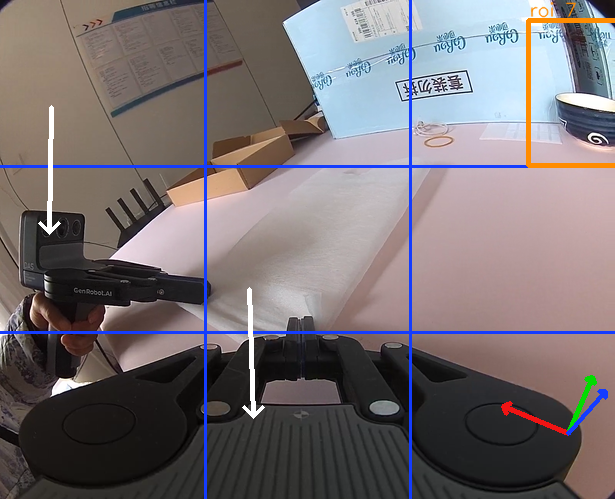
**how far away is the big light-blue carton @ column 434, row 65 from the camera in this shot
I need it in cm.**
33.6

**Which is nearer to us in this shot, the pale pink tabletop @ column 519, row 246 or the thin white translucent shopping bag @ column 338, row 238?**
pale pink tabletop

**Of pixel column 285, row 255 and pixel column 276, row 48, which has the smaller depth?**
pixel column 285, row 255

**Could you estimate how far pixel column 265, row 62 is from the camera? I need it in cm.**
207.0

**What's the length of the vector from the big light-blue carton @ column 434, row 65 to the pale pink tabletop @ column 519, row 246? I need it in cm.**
35.6

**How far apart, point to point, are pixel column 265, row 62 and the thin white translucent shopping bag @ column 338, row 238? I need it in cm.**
250.7

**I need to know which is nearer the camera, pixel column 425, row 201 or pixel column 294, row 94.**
pixel column 425, row 201

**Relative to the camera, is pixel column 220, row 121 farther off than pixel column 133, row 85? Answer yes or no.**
Yes.

